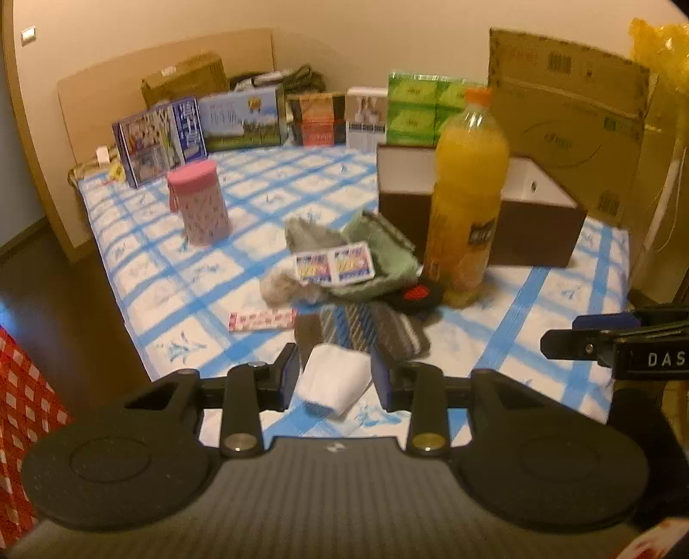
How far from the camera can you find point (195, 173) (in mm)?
492

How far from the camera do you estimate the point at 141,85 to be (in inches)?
47.12

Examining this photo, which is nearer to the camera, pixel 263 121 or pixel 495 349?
pixel 495 349

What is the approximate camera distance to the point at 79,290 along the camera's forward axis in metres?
1.313

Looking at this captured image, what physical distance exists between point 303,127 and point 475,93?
2.539 ft

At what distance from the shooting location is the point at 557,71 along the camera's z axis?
1.542 ft

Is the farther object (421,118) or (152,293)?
(421,118)

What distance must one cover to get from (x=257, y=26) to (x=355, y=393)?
218.0cm

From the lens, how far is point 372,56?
133.5 cm

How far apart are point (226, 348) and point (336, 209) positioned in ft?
1.214

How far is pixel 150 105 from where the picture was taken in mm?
1279

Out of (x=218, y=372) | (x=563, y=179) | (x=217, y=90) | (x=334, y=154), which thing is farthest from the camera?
(x=217, y=90)

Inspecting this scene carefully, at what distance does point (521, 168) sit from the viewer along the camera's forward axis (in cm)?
58.7

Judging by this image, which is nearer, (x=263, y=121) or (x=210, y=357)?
(x=210, y=357)

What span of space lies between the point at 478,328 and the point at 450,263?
3.66 inches

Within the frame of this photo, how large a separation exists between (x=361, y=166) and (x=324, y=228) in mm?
425

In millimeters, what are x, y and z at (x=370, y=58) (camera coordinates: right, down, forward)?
(175, -1068, 1347)

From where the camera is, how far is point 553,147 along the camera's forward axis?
1.902ft

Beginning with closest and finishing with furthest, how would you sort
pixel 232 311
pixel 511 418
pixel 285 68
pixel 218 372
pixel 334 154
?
pixel 511 418, pixel 218 372, pixel 232 311, pixel 334 154, pixel 285 68

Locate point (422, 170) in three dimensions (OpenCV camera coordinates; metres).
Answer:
(0.182, -0.212, 0.629)

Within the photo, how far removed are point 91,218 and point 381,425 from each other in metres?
0.930

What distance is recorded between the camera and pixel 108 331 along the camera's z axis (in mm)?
1121

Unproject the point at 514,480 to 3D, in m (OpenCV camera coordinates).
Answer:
(0.033, 0.039, 0.043)
